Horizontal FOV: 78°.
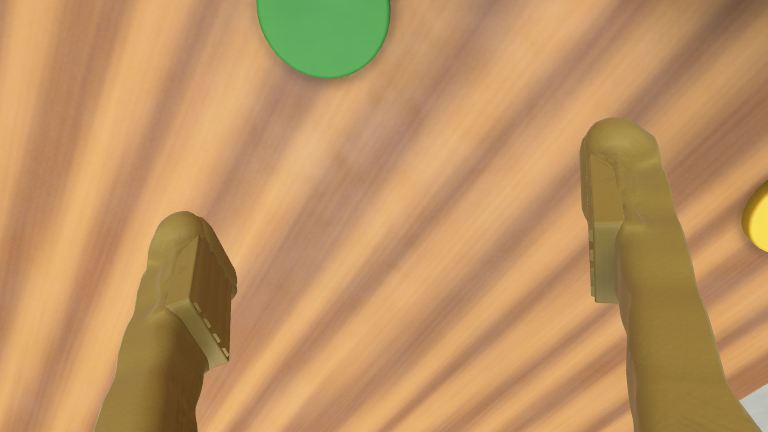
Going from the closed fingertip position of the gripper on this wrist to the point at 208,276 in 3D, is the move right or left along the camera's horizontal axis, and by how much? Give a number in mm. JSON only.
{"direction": "left", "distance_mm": 47}

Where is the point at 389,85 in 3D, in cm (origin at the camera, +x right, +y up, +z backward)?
(0.3, 6.5, -23.9)

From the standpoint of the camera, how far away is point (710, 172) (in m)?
0.26

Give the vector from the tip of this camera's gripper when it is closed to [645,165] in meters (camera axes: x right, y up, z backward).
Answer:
(0.055, 0.009, 0.032)

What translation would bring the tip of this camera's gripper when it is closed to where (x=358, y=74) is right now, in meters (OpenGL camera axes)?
(-0.015, 0.068, -0.100)

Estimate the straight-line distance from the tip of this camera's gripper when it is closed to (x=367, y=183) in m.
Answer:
0.14

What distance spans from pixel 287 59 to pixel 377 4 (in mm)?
49

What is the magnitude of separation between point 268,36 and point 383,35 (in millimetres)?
53

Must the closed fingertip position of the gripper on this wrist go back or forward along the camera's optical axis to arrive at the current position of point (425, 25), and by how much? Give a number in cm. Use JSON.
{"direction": "forward", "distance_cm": 8.7}

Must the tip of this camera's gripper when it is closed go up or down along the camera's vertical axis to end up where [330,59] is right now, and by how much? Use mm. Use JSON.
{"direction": "up", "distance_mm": 72}

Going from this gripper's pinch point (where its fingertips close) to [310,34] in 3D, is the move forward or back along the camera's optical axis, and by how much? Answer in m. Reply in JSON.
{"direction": "forward", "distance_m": 0.083}

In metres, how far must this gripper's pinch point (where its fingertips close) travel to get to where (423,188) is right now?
0.14

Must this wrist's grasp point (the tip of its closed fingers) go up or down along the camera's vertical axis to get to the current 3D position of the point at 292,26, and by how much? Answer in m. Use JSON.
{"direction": "up", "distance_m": 0.084}

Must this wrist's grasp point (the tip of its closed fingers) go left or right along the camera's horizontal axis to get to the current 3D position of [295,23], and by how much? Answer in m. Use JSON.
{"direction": "left", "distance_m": 0.042}

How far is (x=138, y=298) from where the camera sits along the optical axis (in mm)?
113

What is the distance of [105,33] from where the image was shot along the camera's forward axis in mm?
227

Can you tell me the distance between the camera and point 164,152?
0.858ft

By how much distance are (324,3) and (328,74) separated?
0.103 ft

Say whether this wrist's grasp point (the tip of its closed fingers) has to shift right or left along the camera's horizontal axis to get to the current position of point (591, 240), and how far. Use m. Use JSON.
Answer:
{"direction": "right", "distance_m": 0.039}

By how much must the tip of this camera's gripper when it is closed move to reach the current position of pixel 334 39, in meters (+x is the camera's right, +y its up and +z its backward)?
(-0.025, 0.079, -0.084)
